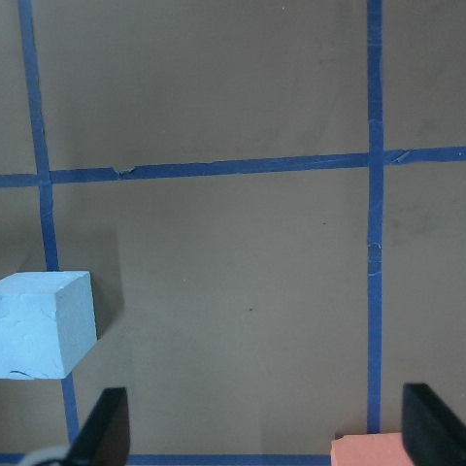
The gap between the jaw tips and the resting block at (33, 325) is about 7.9 inches.
